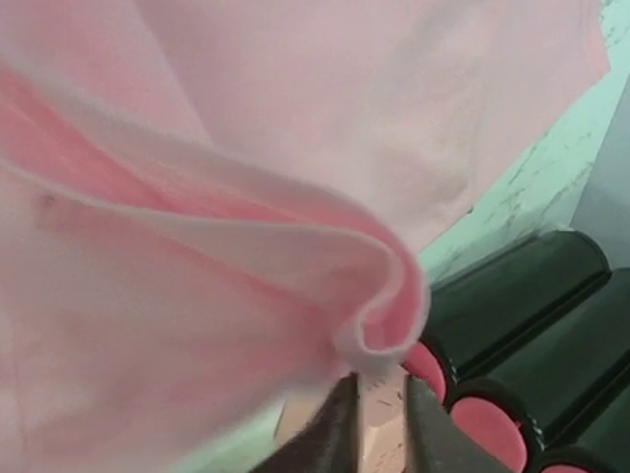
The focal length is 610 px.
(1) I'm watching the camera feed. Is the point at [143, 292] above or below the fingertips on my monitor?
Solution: The point at [143, 292] appears above the fingertips in the photo.
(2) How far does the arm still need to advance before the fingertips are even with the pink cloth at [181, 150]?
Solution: 7 cm along the approach axis.
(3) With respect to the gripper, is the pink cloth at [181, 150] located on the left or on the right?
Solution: Hmm, left.
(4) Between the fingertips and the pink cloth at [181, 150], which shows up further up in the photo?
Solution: The pink cloth at [181, 150] is further up in the photo.
